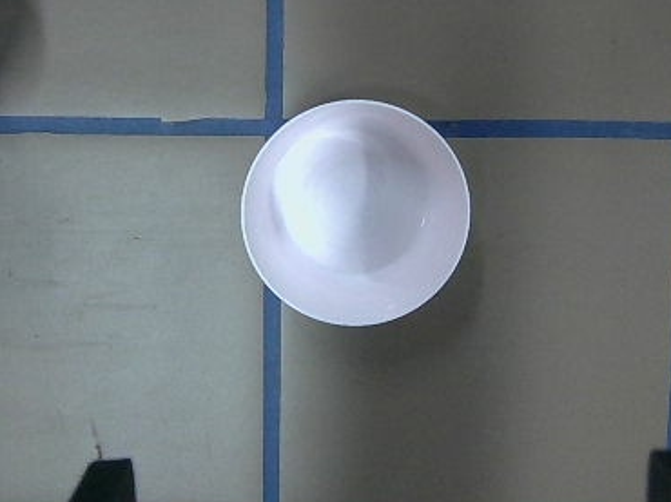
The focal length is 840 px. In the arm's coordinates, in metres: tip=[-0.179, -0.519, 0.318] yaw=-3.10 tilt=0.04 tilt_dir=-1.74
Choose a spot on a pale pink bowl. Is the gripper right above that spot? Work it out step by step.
Pale pink bowl: at (358, 212)
Going straight down, the gripper lands at: (342, 231)
Error right in the image ≈ 0.008 m
Error up in the image ≈ 0.011 m
Image right, in the arm's axes = (cos(yaw), sin(yaw)) = (cos(-3.10), sin(-3.10)) = (-0.999, -0.042)
Image up, in the arm's axes = (-sin(yaw), cos(yaw)) = (0.042, -0.999)
Move = error right × image right + error up × image up = 0.008 × (-0.999, -0.042) + 0.011 × (0.042, -0.999) = (-0.008, -0.011) m
New position = tip + move = (-0.179, -0.519) + (-0.008, -0.011) = (-0.187, -0.530) m
Length of the move = √((-0.008)² + (-0.011)²) = 0.014 m
Lined up (within 0.02 m)? 0.014 < 0.02, so yes
